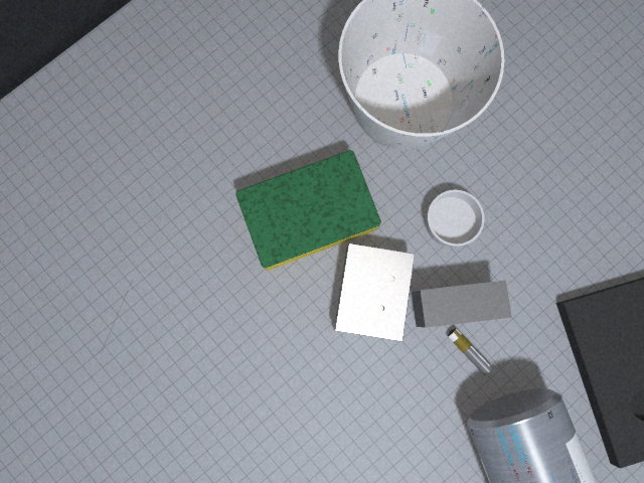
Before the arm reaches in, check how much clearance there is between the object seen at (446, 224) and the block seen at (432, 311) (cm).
about 3.3 cm
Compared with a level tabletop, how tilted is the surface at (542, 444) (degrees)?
about 2°
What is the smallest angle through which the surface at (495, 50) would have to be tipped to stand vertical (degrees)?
about 10°
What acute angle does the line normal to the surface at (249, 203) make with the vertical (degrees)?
about 0°
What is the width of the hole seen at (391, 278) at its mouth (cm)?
about 0.6 cm
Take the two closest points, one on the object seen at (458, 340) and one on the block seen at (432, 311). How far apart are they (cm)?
about 0.5 cm
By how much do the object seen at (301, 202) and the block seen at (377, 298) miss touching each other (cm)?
about 0.5 cm
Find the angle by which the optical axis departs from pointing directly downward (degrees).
about 8°
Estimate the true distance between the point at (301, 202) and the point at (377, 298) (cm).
about 9.9 cm
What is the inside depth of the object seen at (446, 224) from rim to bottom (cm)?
about 1.5 cm
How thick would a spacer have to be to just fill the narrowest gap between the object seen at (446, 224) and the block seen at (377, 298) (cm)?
about 2.5 cm
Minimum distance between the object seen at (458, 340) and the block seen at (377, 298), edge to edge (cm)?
about 4.1 cm
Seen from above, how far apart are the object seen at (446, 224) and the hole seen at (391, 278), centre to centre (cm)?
about 7.7 cm
